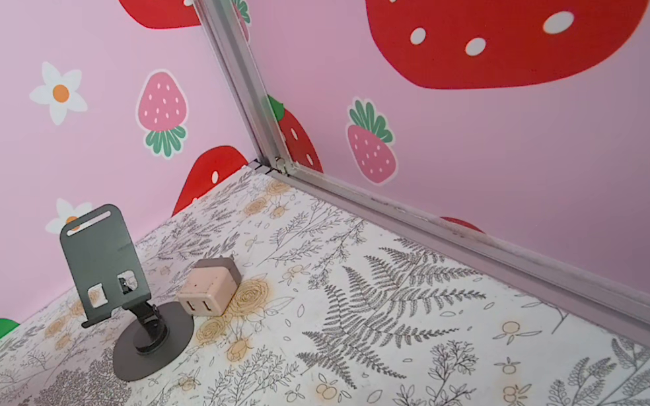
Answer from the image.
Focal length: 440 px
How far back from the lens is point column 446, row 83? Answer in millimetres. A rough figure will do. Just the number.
355

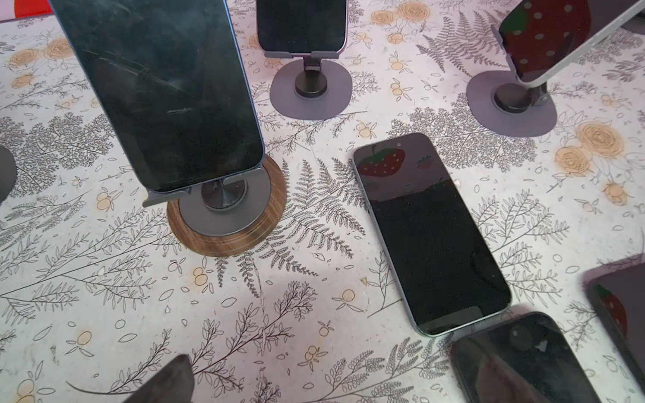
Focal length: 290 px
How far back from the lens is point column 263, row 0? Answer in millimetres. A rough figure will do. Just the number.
226

